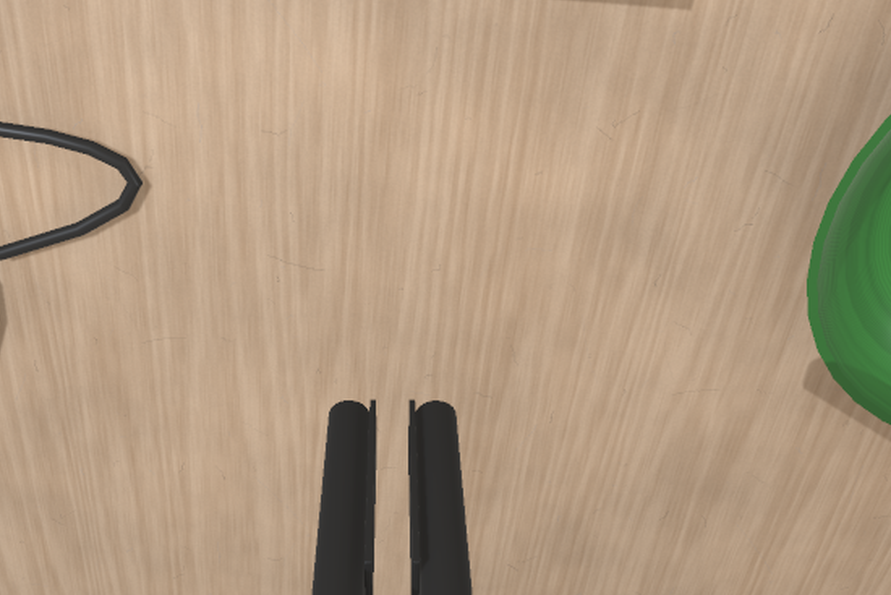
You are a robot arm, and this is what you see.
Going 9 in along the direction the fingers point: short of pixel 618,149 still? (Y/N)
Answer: N
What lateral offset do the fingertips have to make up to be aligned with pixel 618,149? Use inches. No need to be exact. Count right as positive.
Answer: +3
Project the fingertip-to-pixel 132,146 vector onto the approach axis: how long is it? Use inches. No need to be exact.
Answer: 6
